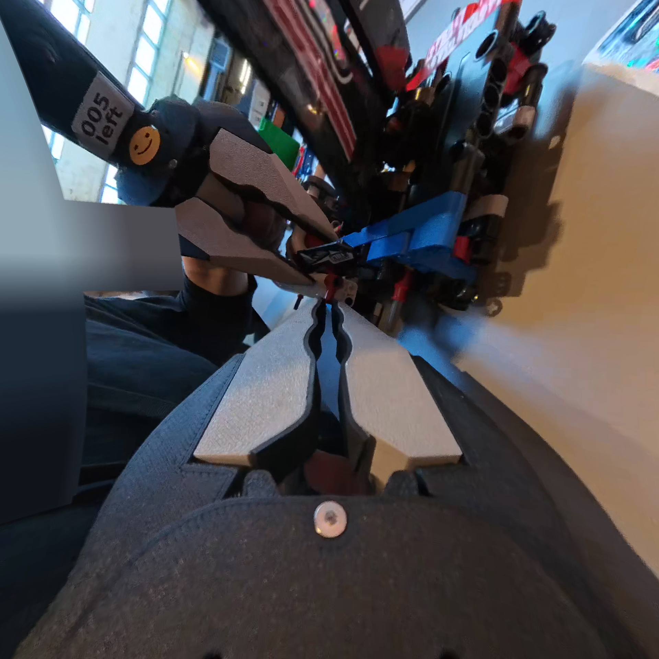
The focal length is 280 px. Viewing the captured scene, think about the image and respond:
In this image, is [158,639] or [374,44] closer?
[158,639]

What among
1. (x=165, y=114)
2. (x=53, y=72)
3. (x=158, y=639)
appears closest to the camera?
(x=158, y=639)

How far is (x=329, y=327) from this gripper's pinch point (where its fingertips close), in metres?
0.088

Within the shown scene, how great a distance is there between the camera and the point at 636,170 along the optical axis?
8.1cm

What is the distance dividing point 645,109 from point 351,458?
13.4 cm

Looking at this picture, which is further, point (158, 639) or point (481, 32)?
point (481, 32)

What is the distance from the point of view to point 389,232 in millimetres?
102

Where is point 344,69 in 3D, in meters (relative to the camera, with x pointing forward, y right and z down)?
(0.080, 0.004, -0.075)

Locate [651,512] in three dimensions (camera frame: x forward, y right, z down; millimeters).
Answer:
(62, 72, 41)

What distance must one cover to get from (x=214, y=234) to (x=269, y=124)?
653mm

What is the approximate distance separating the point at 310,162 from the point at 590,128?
477 millimetres

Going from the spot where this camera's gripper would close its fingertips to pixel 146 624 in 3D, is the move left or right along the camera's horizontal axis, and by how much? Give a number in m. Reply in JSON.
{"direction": "left", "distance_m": 0.025}

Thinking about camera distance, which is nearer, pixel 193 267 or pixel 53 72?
pixel 53 72

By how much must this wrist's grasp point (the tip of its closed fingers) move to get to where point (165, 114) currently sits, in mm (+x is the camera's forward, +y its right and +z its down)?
(21, -103, -121)

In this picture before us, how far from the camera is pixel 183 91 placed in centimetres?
472.1

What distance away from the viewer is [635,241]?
7.7cm

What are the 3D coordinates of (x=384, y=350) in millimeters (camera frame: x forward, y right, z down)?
(99, 20, 7)

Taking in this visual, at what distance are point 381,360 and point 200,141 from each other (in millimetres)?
177

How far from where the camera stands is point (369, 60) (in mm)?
90

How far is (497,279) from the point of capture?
11.1 cm

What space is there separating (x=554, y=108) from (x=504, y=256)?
60 millimetres

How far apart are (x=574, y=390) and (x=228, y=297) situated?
0.308 m

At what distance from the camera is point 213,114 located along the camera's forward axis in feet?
0.554

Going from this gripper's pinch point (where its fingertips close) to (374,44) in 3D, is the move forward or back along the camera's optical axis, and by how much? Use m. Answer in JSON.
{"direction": "back", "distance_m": 0.068}

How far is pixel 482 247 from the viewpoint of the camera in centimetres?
8.9

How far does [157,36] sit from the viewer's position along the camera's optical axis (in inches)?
177.84

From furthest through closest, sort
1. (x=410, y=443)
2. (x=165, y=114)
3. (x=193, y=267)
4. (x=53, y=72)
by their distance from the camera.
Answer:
(x=193, y=267), (x=165, y=114), (x=53, y=72), (x=410, y=443)
